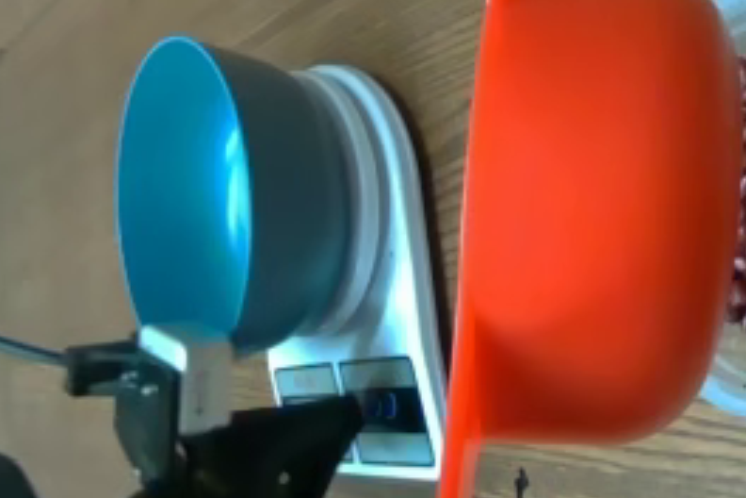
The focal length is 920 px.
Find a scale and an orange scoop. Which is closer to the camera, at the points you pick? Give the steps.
Scale: pixel (371, 349), depth: about 46.7 cm
Orange scoop: pixel (603, 117), depth: about 8.8 cm
Depths: 8.8 < 46.7
Closer to the camera: orange scoop
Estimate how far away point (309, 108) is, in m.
0.433
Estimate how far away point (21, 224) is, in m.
1.038
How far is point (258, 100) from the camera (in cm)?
40.5
